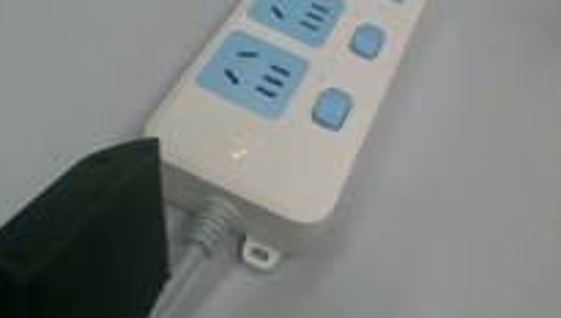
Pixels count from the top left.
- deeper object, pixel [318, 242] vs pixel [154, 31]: pixel [154, 31]
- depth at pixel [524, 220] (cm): 25
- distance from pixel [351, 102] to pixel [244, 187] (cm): 6
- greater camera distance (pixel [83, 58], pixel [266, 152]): pixel [83, 58]
